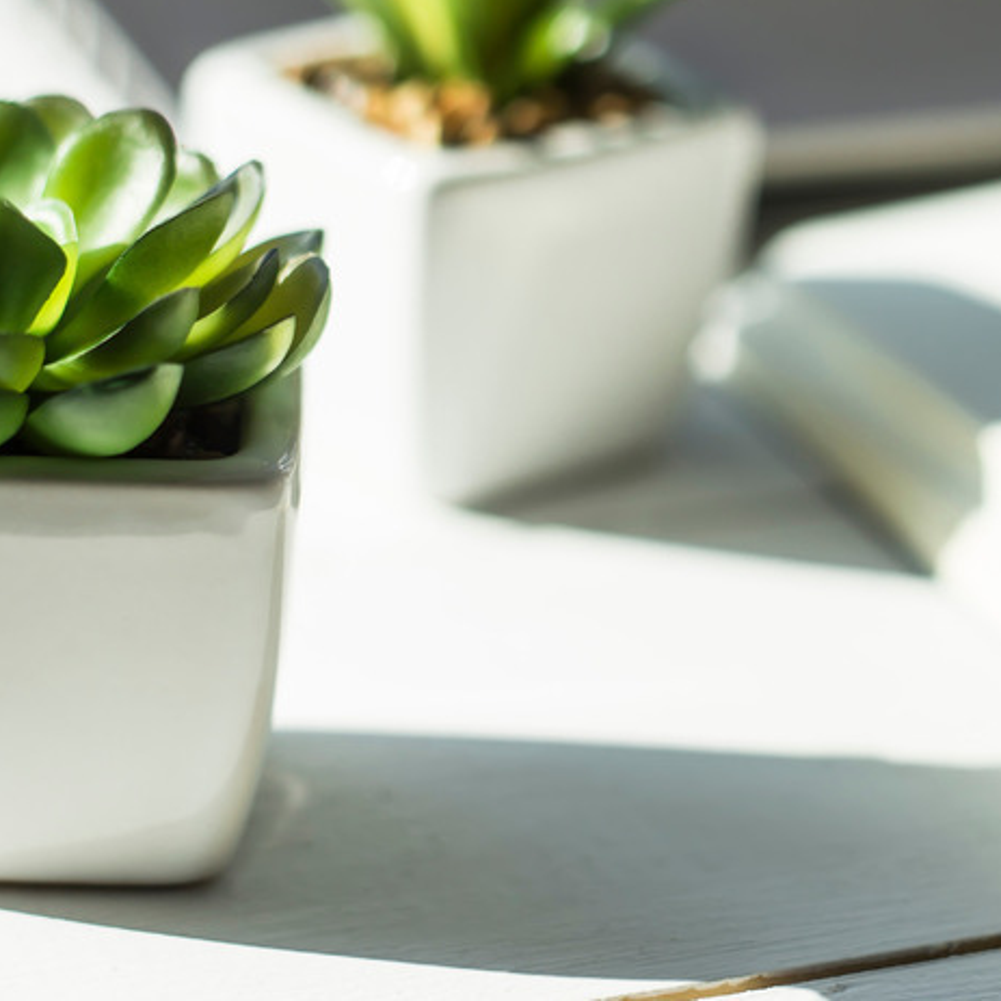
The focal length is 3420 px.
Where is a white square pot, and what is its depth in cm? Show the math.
Position in the image: (485, 269)
Edge pixels: (189, 139), (688, 349)
Apparent size = √((688 − 189)² + (349 − 139)²) = 541 px
True size ≈ 7.1 cm
Distance = focal length × true size / apparent size = 3420 × 7.1 / 541 = 44.9 cm
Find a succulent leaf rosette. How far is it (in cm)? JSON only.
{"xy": [9, 282], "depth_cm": 35.5}
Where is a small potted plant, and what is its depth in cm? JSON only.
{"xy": [29, 485], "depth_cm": 35.7}
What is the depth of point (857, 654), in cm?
44.0
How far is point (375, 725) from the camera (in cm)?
41.9
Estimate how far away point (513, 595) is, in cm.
44.8
